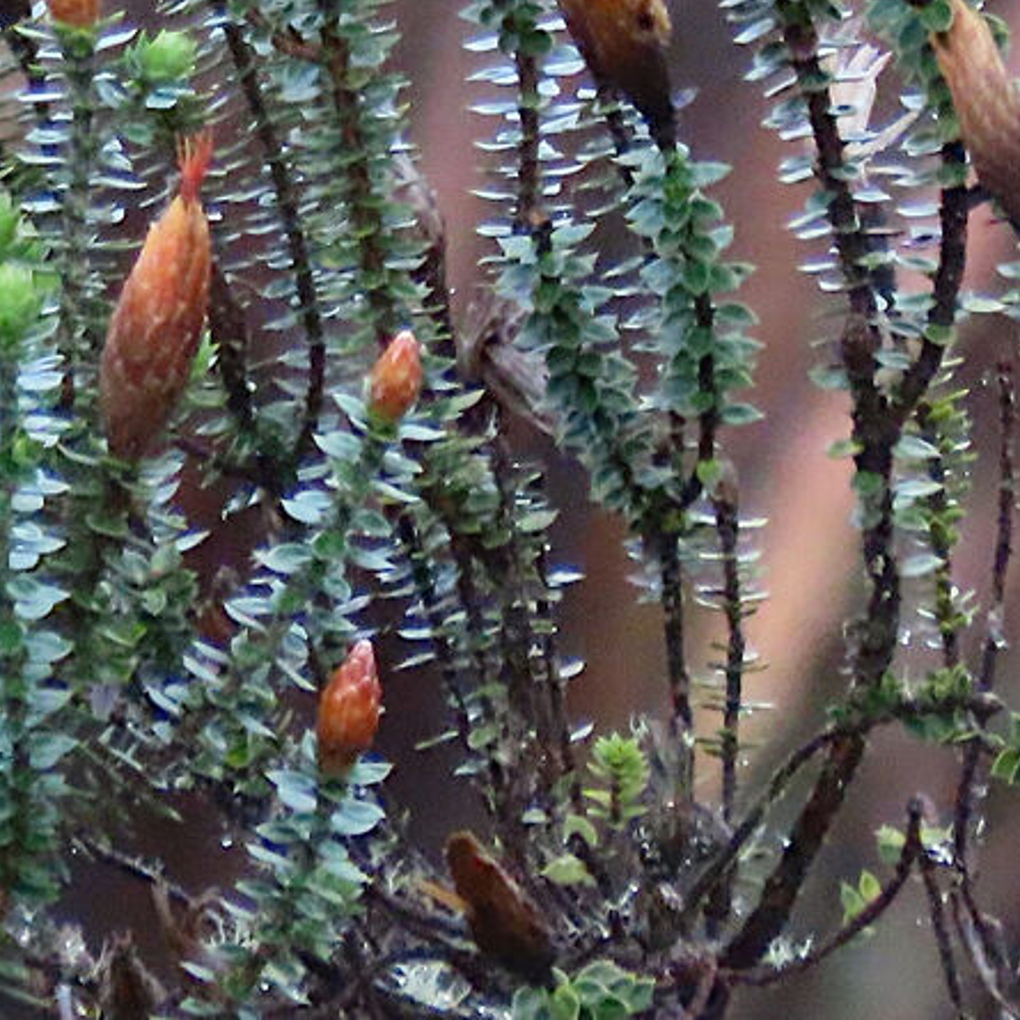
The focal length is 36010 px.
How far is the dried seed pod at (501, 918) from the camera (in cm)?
490.9
